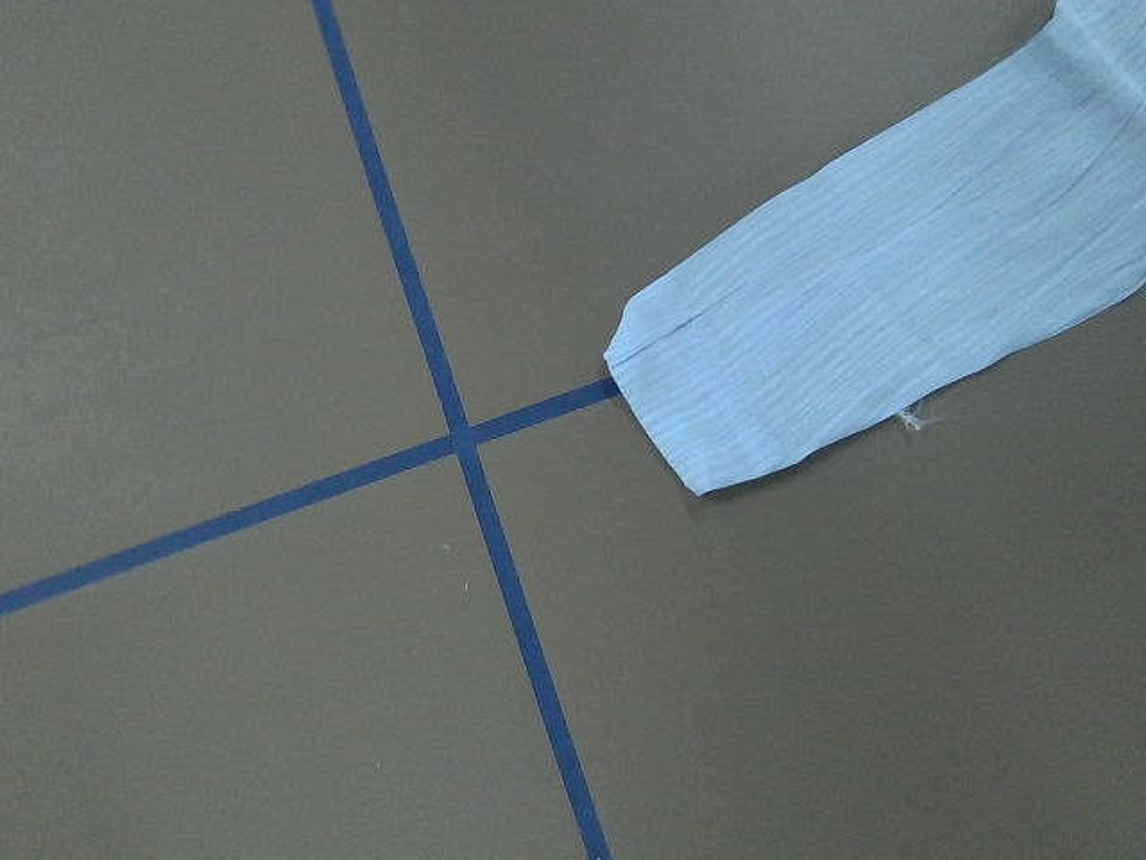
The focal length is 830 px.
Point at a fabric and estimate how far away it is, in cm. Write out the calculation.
Position in the image: (980, 224)
Endpoints: (851, 151), (995, 360)
Span in pixels = sqrt((995 - 851)^2 + (360 - 151)^2) = 254 px
True span: about 12.8 cm
Distance from the camera = focal length * true span / span in pixels = 830 * 12.8 / 254 = 41.8 cm
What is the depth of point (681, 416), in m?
0.407
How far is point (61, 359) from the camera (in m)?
0.424
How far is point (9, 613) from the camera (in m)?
0.406
